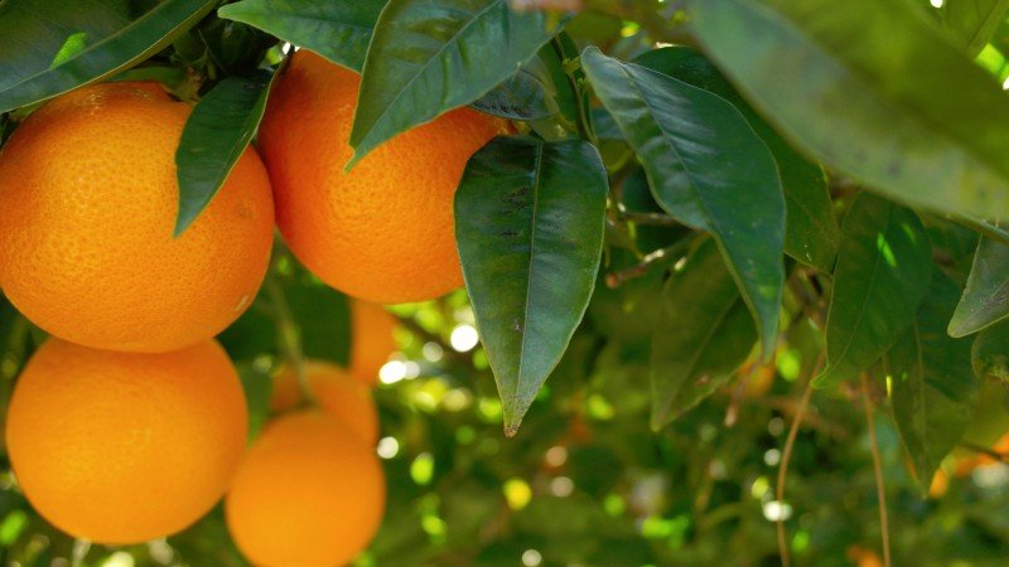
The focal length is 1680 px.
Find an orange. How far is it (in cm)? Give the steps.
Location: (376, 195)
Edges: (278, 80), (449, 289)
Size in the image = sqrt((449 - 278)^2 + (289 - 80)^2) = 270 px
Real size ≈ 8.8 cm
Depth = focal length * real size / size in the image = 1680 * 8.8 / 270 = 54.8 cm
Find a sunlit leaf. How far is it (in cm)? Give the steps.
Location: (705, 171)
Edges: (594, 48), (773, 348)
Size in the image = sqrt((773 - 594)^2 + (348 - 48)^2) = 349 px
Real size ≈ 9.5 cm
Depth = focal length * real size / size in the image = 1680 * 9.5 / 349 = 45.7 cm
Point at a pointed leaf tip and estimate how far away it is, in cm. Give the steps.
Location: (529, 255)
Edges: (516, 429), (539, 139)
Size in the image = sqrt((539 - 516)^2 + (429 - 139)^2) = 291 px
Real size ≈ 8.5 cm
Depth = focal length * real size / size in the image = 1680 * 8.5 / 291 = 49.1 cm
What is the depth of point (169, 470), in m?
0.622
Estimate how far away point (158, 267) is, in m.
0.535
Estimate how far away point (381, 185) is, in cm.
54.2
